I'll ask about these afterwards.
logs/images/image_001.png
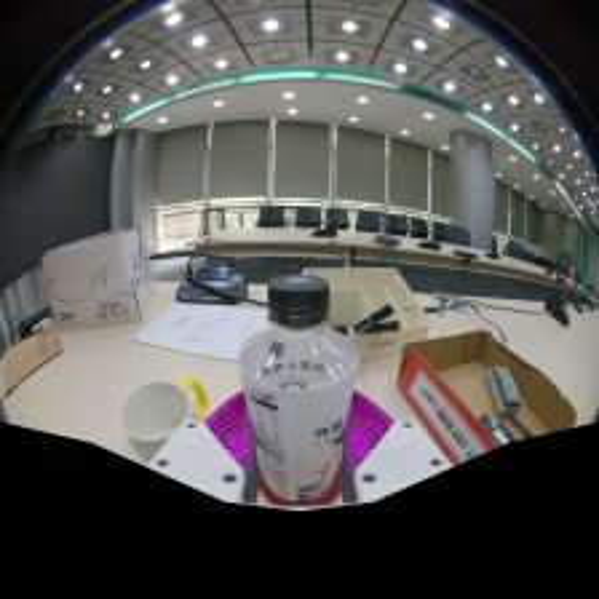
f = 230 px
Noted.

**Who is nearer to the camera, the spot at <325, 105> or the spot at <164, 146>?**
The spot at <325, 105>.

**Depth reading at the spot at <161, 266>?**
3.80m.

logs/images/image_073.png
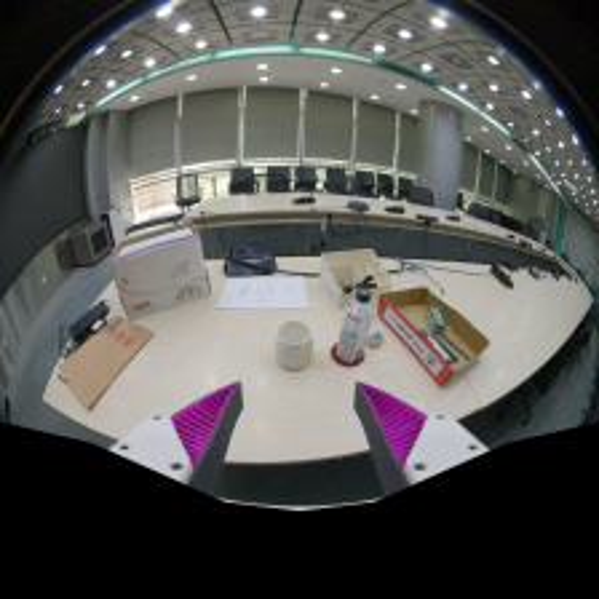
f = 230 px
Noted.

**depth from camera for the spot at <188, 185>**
4.11m.

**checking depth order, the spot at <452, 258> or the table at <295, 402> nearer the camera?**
The table at <295, 402>.

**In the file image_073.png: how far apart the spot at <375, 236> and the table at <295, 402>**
2.19m.

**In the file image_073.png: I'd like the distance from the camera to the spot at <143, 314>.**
0.65m.

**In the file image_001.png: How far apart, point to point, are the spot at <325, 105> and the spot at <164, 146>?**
3.54m.

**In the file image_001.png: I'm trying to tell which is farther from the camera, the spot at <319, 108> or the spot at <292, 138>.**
The spot at <292, 138>.

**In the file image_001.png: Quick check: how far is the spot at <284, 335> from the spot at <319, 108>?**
4.77m.

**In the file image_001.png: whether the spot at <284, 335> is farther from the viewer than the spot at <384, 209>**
No.

